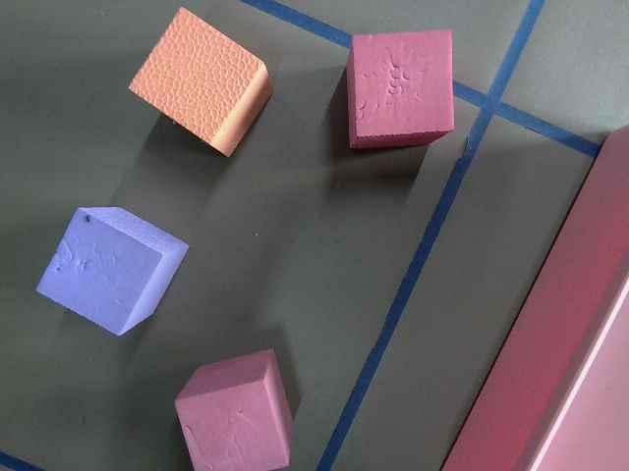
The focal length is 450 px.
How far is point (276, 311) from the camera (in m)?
0.34
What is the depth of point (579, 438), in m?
0.34
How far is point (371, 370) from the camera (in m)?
0.34
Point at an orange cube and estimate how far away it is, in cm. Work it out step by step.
Position in the image: (201, 79)
Edge pixels: (177, 123), (233, 41)
Span in pixels = sqrt((233 - 177)^2 + (123 - 41)^2) = 99 px
True span ≈ 6.0 cm
Depth = focal length * true span / span in pixels = 450 * 6.0 / 99 = 27.3 cm
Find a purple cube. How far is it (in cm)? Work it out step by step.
Position in the image: (108, 270)
Edge pixels: (61, 240), (162, 295)
Span in pixels = sqrt((162 - 61)^2 + (295 - 240)^2) = 115 px
True span ≈ 7.7 cm
Depth = focal length * true span / span in pixels = 450 * 7.7 / 115 = 30.1 cm
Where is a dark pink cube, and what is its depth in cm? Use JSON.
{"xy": [401, 87], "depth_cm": 27.7}
